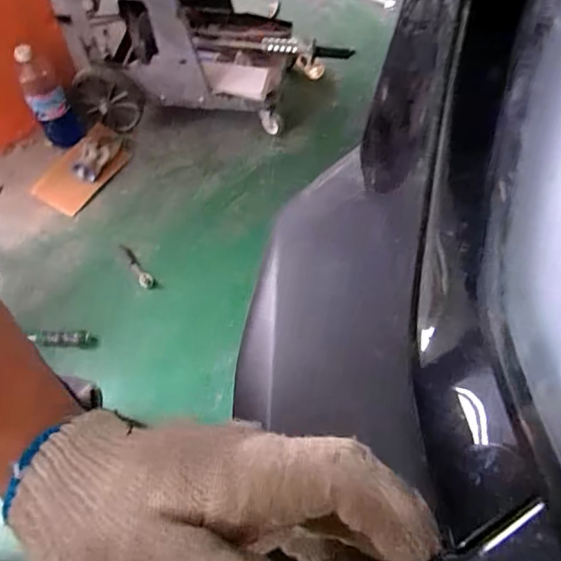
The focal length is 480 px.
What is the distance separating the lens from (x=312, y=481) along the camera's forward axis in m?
0.164

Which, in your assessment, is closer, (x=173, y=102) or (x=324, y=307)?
(x=324, y=307)

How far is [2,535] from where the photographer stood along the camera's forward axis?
903 millimetres

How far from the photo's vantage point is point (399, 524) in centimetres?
16.3

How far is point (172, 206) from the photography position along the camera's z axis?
1.353m

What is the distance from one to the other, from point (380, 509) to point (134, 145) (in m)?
1.424

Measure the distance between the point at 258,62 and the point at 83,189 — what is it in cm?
64.7

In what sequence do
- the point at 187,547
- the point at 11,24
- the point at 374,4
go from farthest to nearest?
the point at 374,4 → the point at 11,24 → the point at 187,547

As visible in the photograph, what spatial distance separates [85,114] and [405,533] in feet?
4.845

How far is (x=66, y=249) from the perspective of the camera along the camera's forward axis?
1230mm

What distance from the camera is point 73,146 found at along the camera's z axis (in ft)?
4.664

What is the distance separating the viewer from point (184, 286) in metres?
1.202

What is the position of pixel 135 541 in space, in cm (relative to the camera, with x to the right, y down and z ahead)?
(-4.6, 8.2, 14.9)

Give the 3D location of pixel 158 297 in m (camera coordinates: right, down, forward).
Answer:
(-0.296, 0.044, 1.183)

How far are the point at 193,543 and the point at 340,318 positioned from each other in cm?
20.8

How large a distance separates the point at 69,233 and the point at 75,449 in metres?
1.194

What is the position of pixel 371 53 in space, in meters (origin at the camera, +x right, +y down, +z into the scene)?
(0.314, -0.776, 1.695)

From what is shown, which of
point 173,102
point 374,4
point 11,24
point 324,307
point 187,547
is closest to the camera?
point 187,547

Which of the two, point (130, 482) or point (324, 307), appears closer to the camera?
point (130, 482)

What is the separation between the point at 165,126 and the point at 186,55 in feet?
0.876

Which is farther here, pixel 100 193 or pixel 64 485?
pixel 100 193

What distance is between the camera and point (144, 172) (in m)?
1.399

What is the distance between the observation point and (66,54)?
129.6 cm
